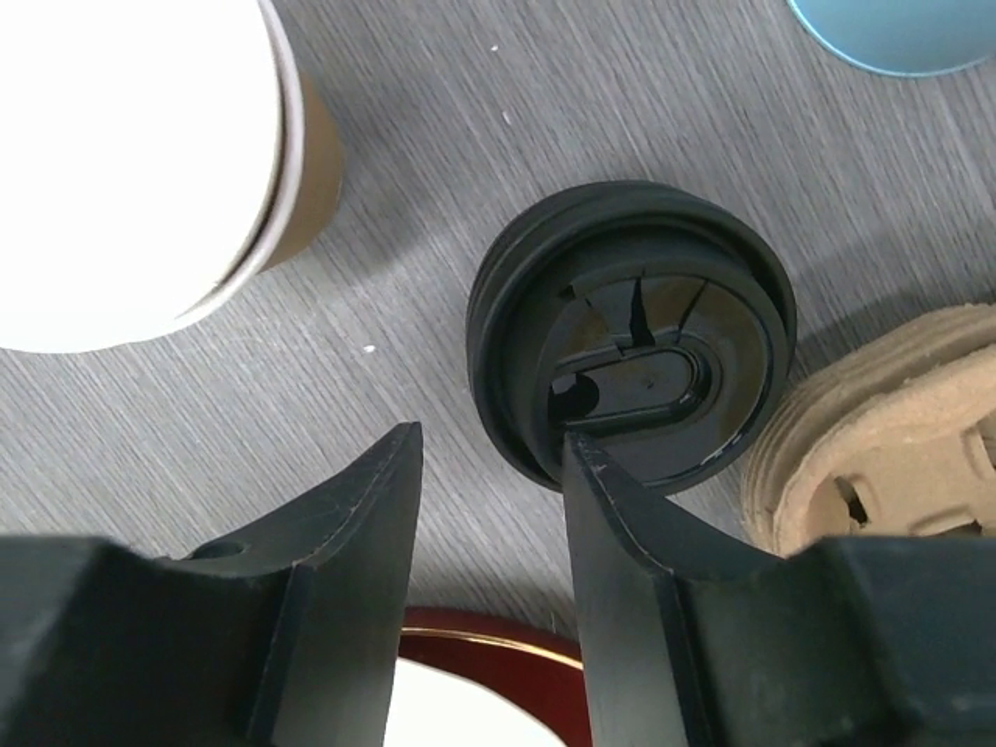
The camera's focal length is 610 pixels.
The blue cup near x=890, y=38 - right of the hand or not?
yep
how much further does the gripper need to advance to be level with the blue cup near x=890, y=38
~12.3 centimetres
